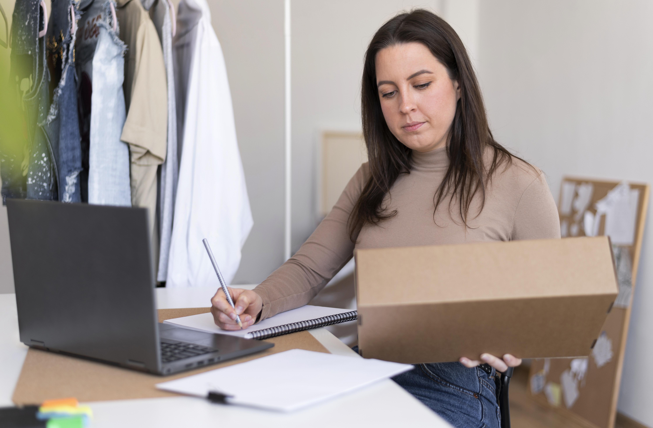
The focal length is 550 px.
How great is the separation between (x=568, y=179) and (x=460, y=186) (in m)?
1.63

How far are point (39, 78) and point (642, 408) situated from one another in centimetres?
237

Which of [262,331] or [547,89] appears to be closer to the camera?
[262,331]

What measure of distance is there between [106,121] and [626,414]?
220cm

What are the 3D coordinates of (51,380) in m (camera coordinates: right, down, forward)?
(-0.34, 0.21, 0.68)

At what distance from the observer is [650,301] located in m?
2.12

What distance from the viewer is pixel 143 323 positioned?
0.66 metres

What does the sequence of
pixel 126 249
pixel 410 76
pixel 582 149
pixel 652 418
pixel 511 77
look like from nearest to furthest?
1. pixel 126 249
2. pixel 410 76
3. pixel 652 418
4. pixel 582 149
5. pixel 511 77

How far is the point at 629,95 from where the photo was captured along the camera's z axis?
86.3 inches

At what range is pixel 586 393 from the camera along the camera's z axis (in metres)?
2.27

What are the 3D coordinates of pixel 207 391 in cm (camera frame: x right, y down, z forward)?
(-13, 20, 62)

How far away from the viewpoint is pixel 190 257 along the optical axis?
1.60 metres

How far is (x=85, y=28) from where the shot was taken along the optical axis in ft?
5.27

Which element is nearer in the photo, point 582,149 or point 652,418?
point 652,418

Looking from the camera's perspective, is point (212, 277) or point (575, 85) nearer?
point (212, 277)

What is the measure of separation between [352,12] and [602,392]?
2.32 m

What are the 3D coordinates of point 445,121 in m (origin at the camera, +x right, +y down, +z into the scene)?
(0.26, -0.20, 1.21)

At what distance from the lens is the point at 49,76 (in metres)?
1.51

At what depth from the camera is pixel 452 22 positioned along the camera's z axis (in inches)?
130

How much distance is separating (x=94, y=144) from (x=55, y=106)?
0.50 ft

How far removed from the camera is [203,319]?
1022 millimetres

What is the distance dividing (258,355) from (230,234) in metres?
0.94

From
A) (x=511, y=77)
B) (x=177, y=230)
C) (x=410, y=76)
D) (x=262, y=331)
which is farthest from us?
(x=511, y=77)
